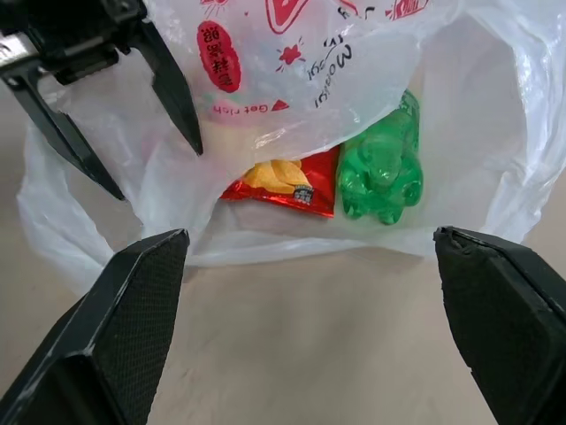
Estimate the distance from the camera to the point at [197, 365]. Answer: 18.0 cm
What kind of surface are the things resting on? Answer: A plain beige surface
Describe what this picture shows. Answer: A black gripper is near an open white bag with red printing, which holds a red snack packet and a shiny green item, while two dark gripper fingers show at the bottom edges.
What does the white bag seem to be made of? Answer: It seems to be made of thin, slightly see-through plastic.
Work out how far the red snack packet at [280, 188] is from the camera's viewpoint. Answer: 24.3 cm
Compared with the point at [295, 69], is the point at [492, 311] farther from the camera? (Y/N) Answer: N
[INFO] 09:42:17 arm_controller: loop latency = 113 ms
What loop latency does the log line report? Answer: The log line reports a loop latency of 113 ms.
